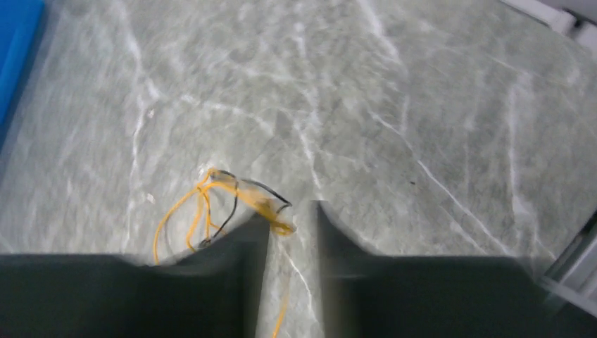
Operator: Report the depth value at the surface at (x=291, y=49). Answer in inches.
Robot: 9.2 inches
Operator: i need the depth for the surface at (x=294, y=313)
Answer in inches.
Robot: 9.5 inches
Operator: The surface at (x=294, y=313) is how far from the surface at (x=250, y=158)? Answer in inches.
Robot: 5.0 inches
Operator: Looking at this photo, what's the depth of the surface at (x=396, y=167)? Answer in inches.
Robot: 8.7 inches
Operator: Tell me how much more distant the surface at (x=224, y=127) is than the surface at (x=462, y=67). Answer in inches.
Robot: 1.4 inches
Operator: is the surface at (x=250, y=158) further away than 20 inches from cam
(yes/no)
Robot: no
Operator: How far is the surface at (x=376, y=44) from where the picture was taken? Answer in inches.
Robot: 8.7 inches
Operator: How far would I have to move to get from the surface at (x=462, y=67) to the surface at (x=396, y=167) in a straight line? Answer in inches.
Robot: 3.2 inches
